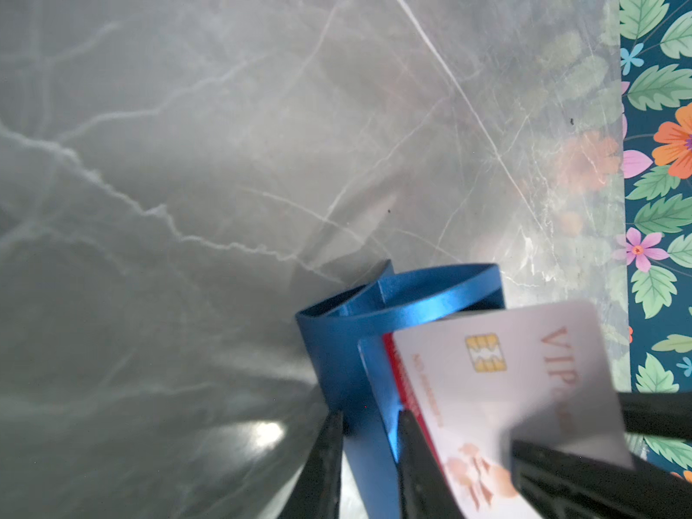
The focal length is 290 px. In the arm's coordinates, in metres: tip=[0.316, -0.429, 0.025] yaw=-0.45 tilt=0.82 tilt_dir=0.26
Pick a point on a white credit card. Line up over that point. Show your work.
White credit card: pixel (505, 375)
Where the gripper would land: (351, 415)
Offset right in the image ≈ 0.016 m
Offset up in the image ≈ 0.022 m
Image right, in the arm's axes = (cos(yaw), sin(yaw)) = (cos(-0.45), sin(-0.45)) = (0.900, -0.435)
Image up, in the arm's axes = (-sin(yaw), cos(yaw)) = (0.435, 0.900)
Move = offset right · image right + offset up · image up = 0.016 · (0.900, -0.435) + 0.022 · (0.435, 0.900) = (0.024, 0.013) m
New position = tip + move = (0.316, -0.429) + (0.024, 0.013) = (0.340, -0.416) m
Length of the move = √(0.024² + 0.013²) = 0.027 m
Lined up already (within 0.02 m)? 0.027 ≥ 0.02, so no
